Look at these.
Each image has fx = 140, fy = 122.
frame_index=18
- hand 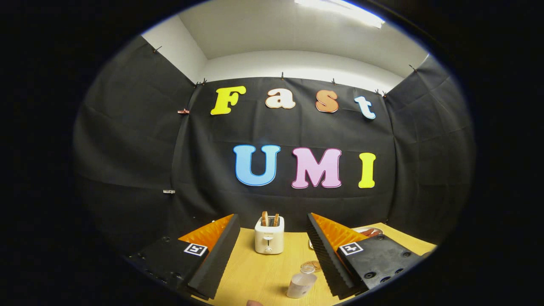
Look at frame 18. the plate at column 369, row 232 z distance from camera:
544 millimetres.
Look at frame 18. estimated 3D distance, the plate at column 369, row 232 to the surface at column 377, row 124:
985 millimetres.
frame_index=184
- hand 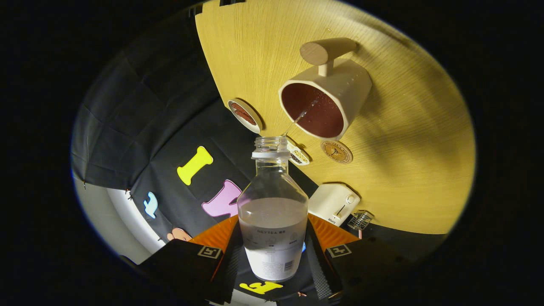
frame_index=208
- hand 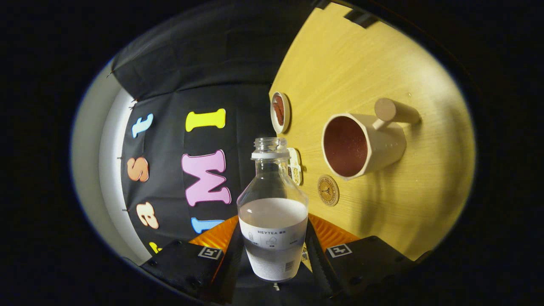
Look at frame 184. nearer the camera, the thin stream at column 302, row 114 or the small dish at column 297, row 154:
The thin stream.
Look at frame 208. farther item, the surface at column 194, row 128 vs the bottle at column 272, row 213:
The surface at column 194, row 128.
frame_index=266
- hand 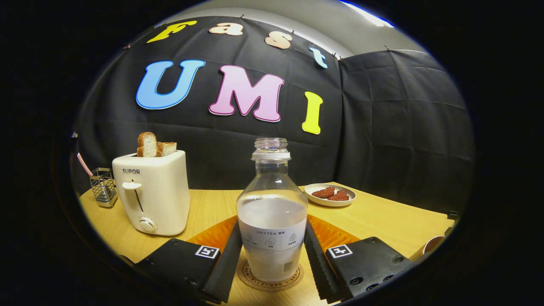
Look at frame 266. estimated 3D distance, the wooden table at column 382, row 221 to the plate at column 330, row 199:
198 millimetres.
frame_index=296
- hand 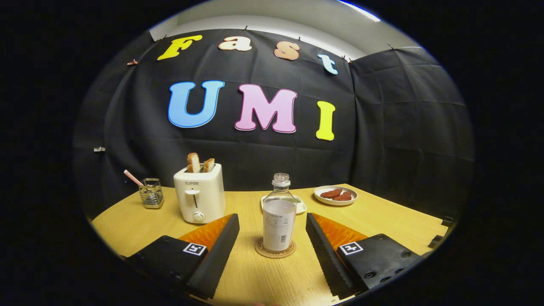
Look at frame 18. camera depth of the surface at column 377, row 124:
952 millimetres.
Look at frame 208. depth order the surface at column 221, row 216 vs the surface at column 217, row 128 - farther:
The surface at column 217, row 128.
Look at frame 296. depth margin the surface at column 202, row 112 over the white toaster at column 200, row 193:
287 millimetres.
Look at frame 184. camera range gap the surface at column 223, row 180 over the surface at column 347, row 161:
427 millimetres.
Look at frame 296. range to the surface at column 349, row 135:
960 millimetres.
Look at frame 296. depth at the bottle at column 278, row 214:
208 millimetres.
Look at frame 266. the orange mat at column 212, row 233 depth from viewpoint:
94 millimetres.
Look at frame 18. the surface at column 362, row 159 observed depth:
885 millimetres.
